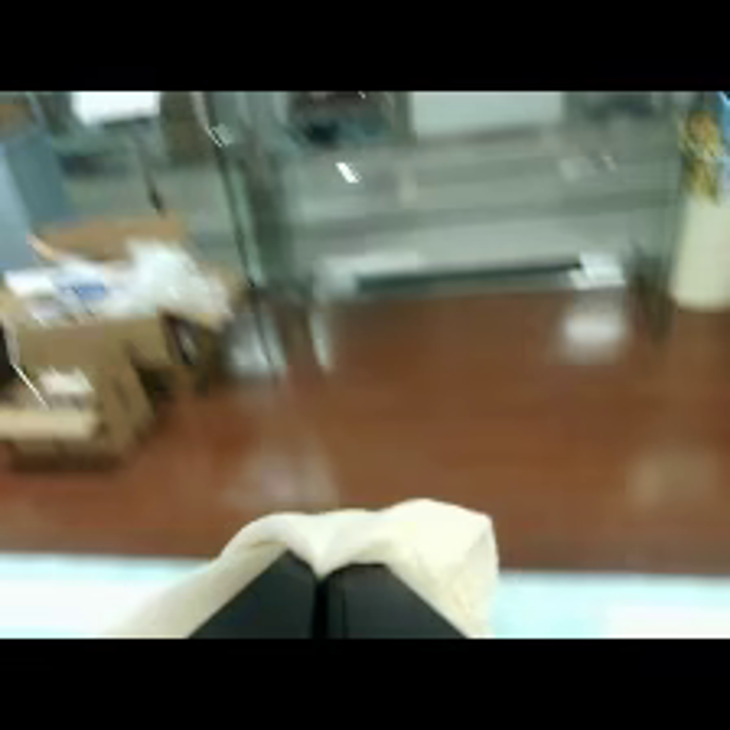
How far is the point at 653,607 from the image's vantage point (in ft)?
2.547

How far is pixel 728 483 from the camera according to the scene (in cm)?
94.9

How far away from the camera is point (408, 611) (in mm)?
143

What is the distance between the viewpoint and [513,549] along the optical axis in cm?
92.2
